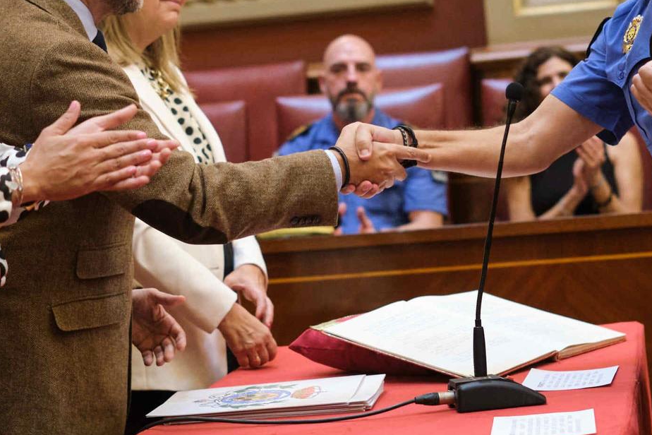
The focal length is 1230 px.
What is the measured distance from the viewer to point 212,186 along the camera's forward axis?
1.81 metres

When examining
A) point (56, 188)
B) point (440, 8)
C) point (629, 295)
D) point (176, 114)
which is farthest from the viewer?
point (440, 8)

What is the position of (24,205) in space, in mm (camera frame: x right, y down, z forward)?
(-366, -15, 1499)

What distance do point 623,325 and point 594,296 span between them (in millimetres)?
839

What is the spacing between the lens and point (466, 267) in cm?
306

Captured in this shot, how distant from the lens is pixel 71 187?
150cm

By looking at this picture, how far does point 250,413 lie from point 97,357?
275mm

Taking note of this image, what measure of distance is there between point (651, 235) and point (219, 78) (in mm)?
2478

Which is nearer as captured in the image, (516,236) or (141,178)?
(141,178)

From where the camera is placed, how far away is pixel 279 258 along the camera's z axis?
309cm

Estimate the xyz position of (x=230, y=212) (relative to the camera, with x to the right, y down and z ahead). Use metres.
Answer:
(-0.14, -0.01, 1.82)

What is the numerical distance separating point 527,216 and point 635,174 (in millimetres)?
368

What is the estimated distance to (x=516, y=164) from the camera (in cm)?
224

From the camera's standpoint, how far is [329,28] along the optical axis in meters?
5.35

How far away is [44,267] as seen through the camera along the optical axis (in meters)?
1.75

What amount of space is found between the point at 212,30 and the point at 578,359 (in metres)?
3.80

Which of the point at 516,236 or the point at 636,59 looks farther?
the point at 516,236

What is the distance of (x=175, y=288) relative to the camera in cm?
216

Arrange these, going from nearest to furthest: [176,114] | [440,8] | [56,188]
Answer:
[56,188] < [176,114] < [440,8]

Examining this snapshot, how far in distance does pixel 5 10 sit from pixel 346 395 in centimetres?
76

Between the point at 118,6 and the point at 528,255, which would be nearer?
the point at 118,6

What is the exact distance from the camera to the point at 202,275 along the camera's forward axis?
2162 millimetres

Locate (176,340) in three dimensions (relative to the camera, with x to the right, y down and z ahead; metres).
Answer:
(-0.26, 0.21, 2.11)
